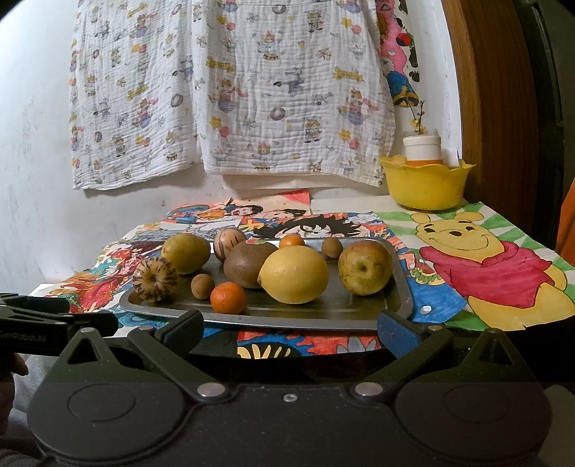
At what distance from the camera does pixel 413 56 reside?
0.501 m

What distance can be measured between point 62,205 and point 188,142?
0.617 meters

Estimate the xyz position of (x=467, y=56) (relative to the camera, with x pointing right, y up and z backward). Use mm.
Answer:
(394, 427, -386)

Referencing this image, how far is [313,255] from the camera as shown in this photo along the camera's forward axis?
24.1 centimetres

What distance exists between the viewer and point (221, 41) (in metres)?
0.498

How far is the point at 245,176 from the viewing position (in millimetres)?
640

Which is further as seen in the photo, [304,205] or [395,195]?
[304,205]

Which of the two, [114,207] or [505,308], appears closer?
[505,308]

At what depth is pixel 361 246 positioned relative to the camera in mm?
235

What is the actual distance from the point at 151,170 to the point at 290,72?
0.447 metres

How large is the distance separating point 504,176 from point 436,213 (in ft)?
0.734

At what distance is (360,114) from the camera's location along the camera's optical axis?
551 mm

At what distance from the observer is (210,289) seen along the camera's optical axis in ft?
0.896

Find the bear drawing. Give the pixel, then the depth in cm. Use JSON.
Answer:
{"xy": [492, 266], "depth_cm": 27.6}

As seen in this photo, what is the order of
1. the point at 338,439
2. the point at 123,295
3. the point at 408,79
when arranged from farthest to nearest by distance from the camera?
the point at 408,79 > the point at 123,295 > the point at 338,439

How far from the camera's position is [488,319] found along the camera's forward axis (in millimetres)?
188

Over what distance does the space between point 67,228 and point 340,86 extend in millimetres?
1040

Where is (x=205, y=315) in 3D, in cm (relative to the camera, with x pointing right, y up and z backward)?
(-7.6, -6.0, -22.4)
